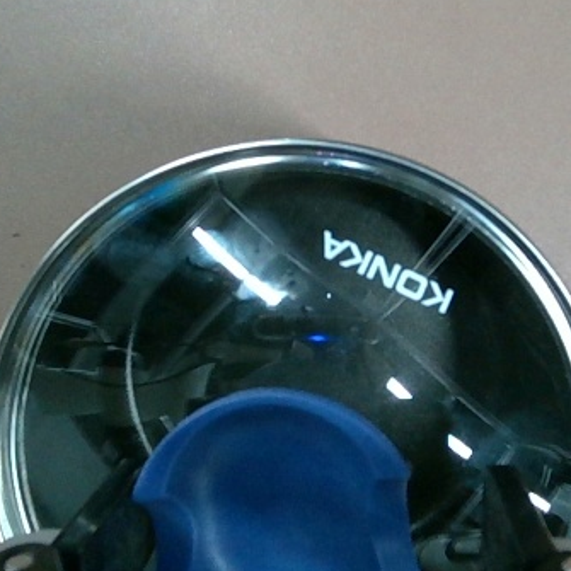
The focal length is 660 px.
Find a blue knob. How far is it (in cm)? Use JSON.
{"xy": [280, 529], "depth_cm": 13.5}
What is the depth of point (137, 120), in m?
0.25
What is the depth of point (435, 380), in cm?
17.3
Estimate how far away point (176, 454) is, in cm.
12.9
